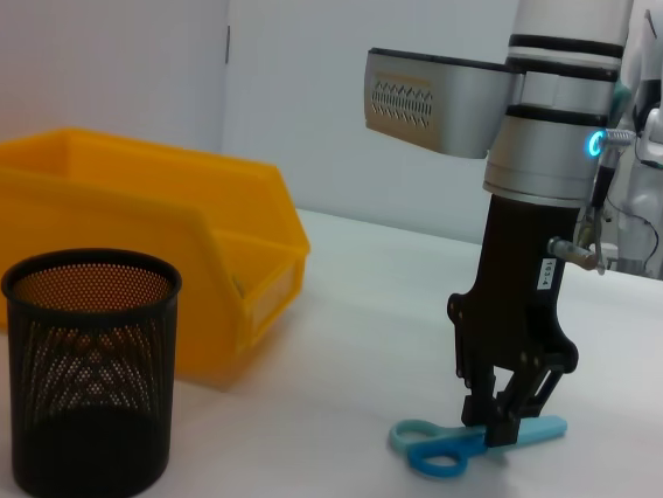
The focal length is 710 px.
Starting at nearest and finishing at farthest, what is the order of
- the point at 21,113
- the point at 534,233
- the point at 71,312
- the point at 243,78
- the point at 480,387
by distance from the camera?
the point at 71,312, the point at 534,233, the point at 480,387, the point at 21,113, the point at 243,78

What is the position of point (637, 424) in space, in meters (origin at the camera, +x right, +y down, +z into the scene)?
(0.205, 0.118, 0.483)

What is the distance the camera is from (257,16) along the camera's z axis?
32.54 inches

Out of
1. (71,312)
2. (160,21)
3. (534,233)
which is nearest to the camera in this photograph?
(71,312)

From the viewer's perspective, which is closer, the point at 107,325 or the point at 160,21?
the point at 107,325

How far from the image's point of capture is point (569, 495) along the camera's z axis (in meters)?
0.40

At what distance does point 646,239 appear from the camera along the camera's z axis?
176.4cm

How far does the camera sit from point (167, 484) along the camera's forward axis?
36.7 centimetres

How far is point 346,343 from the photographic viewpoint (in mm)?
541

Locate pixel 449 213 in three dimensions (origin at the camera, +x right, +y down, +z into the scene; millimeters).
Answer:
(139, -42, 835)

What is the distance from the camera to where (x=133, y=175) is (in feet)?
1.86

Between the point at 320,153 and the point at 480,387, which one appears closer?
the point at 480,387

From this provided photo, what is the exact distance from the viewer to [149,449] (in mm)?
358

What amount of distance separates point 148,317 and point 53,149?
287 millimetres

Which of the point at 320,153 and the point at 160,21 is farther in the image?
the point at 320,153

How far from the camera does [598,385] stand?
529 millimetres

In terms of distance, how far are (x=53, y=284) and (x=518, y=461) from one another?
282mm

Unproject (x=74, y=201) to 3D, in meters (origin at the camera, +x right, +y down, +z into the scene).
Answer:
(-0.160, -0.029, 0.443)

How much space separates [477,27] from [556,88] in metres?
0.46

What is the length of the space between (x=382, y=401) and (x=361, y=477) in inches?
3.27

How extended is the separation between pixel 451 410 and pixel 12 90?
382 millimetres

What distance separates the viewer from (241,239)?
0.56m

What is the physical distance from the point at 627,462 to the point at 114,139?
43.3 cm
